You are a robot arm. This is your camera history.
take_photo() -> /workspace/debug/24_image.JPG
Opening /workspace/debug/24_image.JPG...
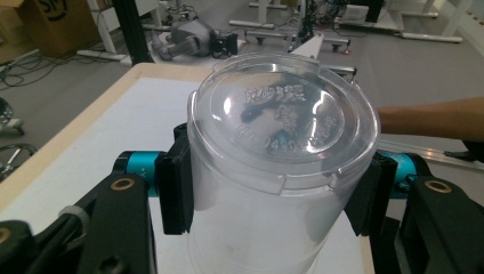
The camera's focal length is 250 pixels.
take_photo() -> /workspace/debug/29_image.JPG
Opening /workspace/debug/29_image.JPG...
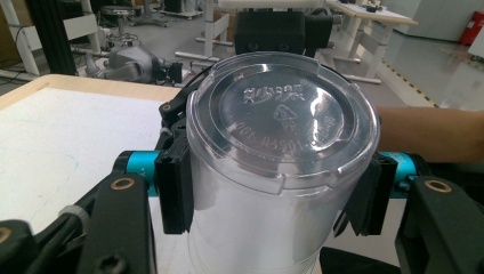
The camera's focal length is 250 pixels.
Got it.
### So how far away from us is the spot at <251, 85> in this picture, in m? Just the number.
0.08

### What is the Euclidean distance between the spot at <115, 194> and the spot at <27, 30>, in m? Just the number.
2.24

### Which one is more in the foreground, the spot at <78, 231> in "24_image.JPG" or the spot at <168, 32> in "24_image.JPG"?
spot at <78, 231> in "24_image.JPG"

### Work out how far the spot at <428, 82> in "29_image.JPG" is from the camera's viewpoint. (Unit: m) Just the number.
2.77

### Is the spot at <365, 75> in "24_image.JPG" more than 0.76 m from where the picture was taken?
yes

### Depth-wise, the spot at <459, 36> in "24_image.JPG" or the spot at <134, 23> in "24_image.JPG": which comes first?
spot at <134, 23> in "24_image.JPG"

